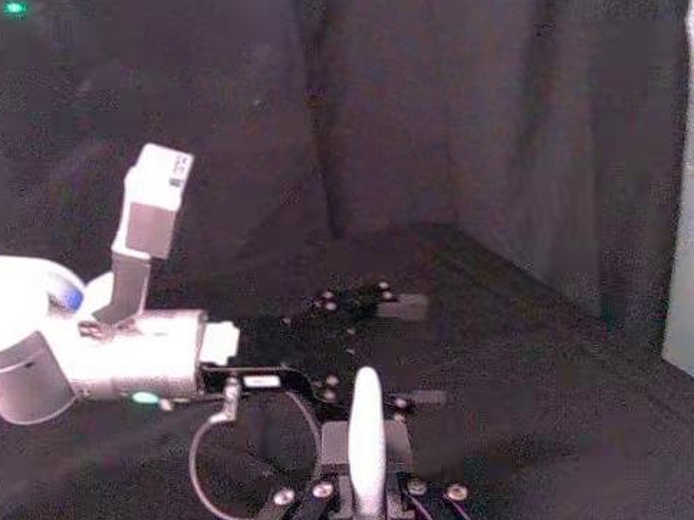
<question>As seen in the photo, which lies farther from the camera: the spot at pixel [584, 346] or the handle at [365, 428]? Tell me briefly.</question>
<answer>The spot at pixel [584, 346], by depth.</answer>
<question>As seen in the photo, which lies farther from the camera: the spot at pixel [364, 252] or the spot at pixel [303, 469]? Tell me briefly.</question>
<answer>The spot at pixel [364, 252], by depth.</answer>
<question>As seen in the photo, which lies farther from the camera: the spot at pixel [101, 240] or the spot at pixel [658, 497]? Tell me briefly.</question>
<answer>The spot at pixel [101, 240], by depth.</answer>
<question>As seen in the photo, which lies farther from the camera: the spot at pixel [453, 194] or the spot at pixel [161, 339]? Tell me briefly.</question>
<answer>The spot at pixel [453, 194], by depth.</answer>
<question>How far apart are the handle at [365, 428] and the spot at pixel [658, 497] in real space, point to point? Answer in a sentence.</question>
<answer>The distance is about 33.8 cm.</answer>
